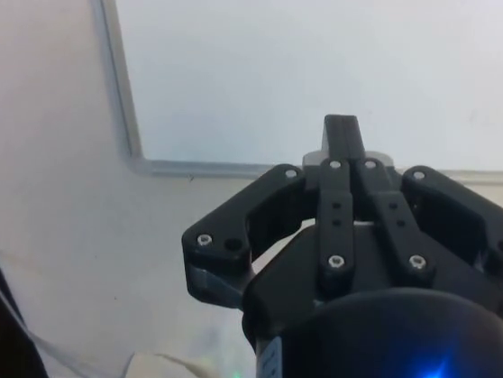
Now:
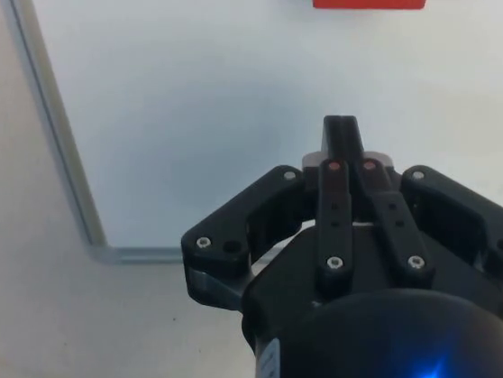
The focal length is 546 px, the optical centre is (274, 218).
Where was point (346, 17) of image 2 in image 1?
out of view
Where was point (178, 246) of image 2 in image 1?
[201, 161]
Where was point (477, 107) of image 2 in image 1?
[455, 41]
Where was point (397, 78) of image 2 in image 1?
[391, 12]
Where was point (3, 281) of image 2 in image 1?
[49, 189]
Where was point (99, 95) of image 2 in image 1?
[149, 17]
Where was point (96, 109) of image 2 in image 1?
[146, 30]
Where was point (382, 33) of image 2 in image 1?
out of view
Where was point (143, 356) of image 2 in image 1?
[162, 269]
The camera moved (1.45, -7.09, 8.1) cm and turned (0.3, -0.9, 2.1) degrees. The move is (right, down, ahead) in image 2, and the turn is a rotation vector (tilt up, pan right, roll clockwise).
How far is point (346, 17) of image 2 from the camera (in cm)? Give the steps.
In image 1: out of view, so can't triangulate
Estimated depth ≈ 30.5 cm
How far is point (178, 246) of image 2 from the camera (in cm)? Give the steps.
In image 1: (201, 161)
Lens distortion: small
Without the rotation = (201, 161) rotated by (-0.3, 0.9, -2.1) degrees = (208, 167)
Disparity in y = 167 - 246 = -79 px
Pixels from centre = 167 - 218 = -51 px
Depth = (focal length * move down - pixels from centre * move ahead) / disparity = (546 * (-7.09) - (-51) * 8.1) / (-79) = (-3871.14 - (-413.1)) / (-79) = -3458.04 / (-79) = 43.8 cm
